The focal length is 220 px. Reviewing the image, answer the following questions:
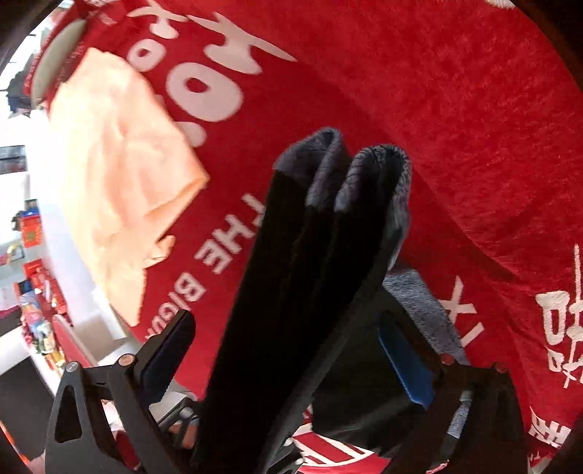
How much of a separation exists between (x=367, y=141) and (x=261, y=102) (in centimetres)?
12.1

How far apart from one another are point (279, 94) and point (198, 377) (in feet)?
1.329

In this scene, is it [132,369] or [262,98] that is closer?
[132,369]

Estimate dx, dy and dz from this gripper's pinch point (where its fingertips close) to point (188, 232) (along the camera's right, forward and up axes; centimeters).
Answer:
(-11.3, 10.8, 5.6)

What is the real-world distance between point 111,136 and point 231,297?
0.966 ft

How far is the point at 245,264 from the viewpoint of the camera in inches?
9.27

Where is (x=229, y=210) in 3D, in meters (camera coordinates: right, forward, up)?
(-0.061, 0.228, 0.040)

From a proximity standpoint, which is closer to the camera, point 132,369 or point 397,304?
point 132,369

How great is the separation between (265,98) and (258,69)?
4.7 centimetres

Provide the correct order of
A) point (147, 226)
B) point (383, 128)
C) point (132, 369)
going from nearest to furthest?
point (132, 369) < point (383, 128) < point (147, 226)

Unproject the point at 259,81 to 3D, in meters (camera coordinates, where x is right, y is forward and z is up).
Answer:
(-0.031, 0.203, 0.193)

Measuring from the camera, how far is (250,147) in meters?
0.217

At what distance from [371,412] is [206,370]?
24.2cm

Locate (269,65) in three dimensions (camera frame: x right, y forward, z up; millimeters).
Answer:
(-21, 196, 214)

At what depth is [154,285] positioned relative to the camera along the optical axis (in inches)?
10.15

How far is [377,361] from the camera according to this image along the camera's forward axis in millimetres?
225

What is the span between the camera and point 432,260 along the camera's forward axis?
0.216 metres

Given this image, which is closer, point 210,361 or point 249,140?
point 249,140

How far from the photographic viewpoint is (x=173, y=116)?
0.221m

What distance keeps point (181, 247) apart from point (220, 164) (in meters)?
0.104

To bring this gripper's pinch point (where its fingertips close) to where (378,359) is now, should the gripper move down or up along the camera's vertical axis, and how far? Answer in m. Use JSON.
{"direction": "down", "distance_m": 0.092}

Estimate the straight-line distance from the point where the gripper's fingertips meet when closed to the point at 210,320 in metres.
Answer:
0.168

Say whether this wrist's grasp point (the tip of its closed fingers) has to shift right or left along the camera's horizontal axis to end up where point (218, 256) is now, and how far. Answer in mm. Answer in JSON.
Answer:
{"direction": "left", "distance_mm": 75}

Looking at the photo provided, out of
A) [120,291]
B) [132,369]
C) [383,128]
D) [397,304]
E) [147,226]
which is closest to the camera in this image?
[132,369]

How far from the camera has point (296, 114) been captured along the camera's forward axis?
8.05 inches

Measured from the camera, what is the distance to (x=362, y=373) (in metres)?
0.229

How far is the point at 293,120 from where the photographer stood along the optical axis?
206 mm
